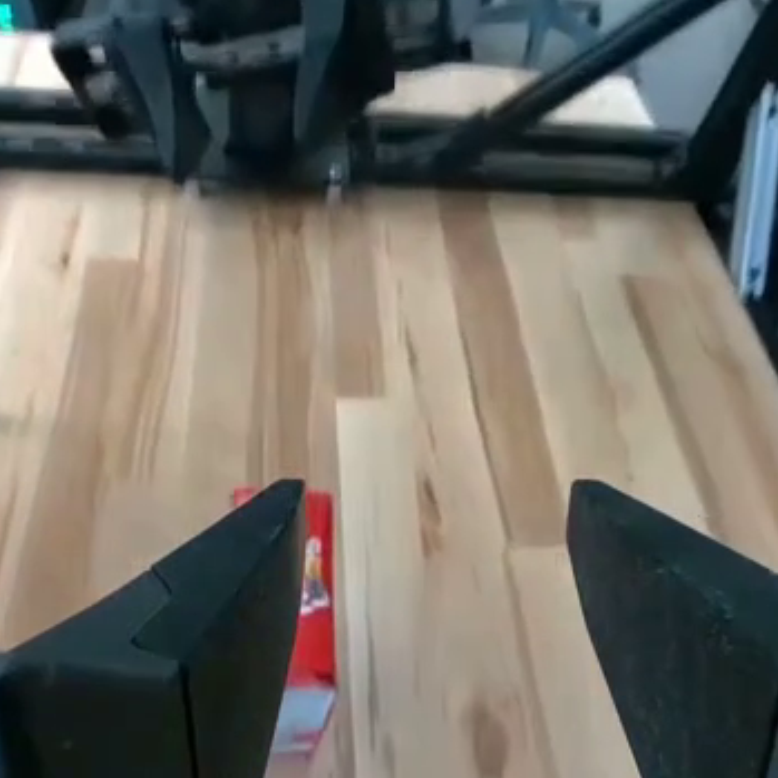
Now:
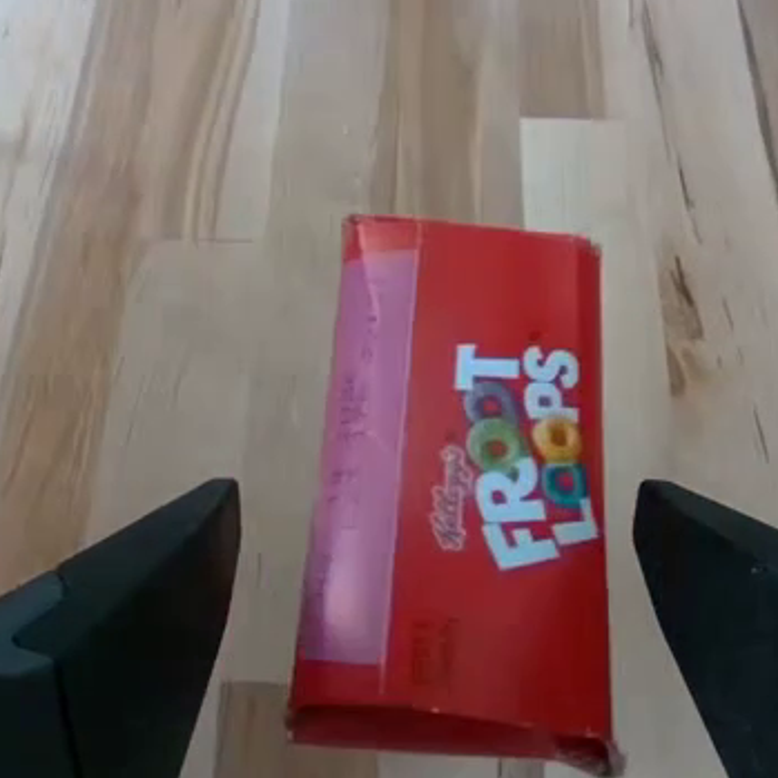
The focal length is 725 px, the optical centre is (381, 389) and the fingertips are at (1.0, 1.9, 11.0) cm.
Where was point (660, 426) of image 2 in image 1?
[418, 575]
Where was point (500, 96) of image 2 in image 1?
[324, 385]
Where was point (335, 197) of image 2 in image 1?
[226, 448]
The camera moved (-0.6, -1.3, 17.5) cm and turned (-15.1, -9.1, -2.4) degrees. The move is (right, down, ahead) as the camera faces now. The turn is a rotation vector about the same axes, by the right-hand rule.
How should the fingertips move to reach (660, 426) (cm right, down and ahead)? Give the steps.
Match in image 1: (418, 575)
Lens distortion: small
Corrected for the turn = (418, 575) rotated by (15.1, 9.1, 2.4) degrees = (529, 385)
Parallax in x = 529 - 660 = -131 px
Pixels from centre = 529 - 381 = 148 px
Depth = (focal length × move right - pixels from centre × move ahead) / parallax = (725 × (-0.6) - 148 × 17.5) / (-131) = (-435 - 2590) / (-131) = -3025 / (-131) = 23.1 cm
Right of the camera = (x - centre x) × depth / focal length = (660 - 381) × 23.1 / 725 = 8.9 cm
Down from the camera = (y - centre y) × depth / focal length = (426 - 389) × 23.1 / 725 = 1.2 cm
Offset = (right, down, depth) - fingertips = (8.9, 1.2, 23.1) - (1.0, 1.9, 11.0) = (7.9, -0.7, 12.1) cm
If I closed now, would that point be between the fingertips? no
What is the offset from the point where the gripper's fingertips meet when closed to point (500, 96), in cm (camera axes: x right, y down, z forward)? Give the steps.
Match in image 1: (324, 385)
Lens distortion: small
Corrected for the turn = (324, 385) rotated by (15.1, 9.1, 2.4) degrees = (444, 189)
Parallax in y = 189 - 96 = 93 px
Pixels from centre = 189 - 389 = -200 px
Depth = (focal length × move down - pixels from centre × move ahead) / parallax = (725 × (-1.3) - (-200) × 17.5) / 93 = (-942.5 - (-3500)) / 93 = 2557.5 / 93 = 27.5 cm
Right of the camera = (x - centre x) × depth / focal length = (500 - 381) × 27.5 / 725 = 4.5 cm
Down from the camera = (y - centre y) × depth / focal length = (96 - 389) × 27.5 / 725 = -11.1 cm
Offset = (right, down, depth) - fingertips = (4.5, -11.1, 27.5) - (1.0, 1.9, 11.0) = (3.5, -13.0, 16.5) cm
If I closed now, would that point be between the fingertips? no
